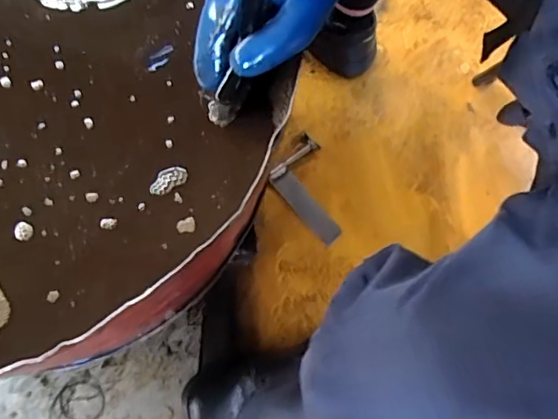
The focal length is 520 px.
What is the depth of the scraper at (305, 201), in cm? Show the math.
Edges: (277, 164), (340, 236)
Real size ≈ 14.7 cm
Apparent size = √((340 − 277)² + (236 − 164)²) = 96 px
Distance = focal length × real size ÷ apparent size = 520 × 14.7 ÷ 96 = 79.6 cm
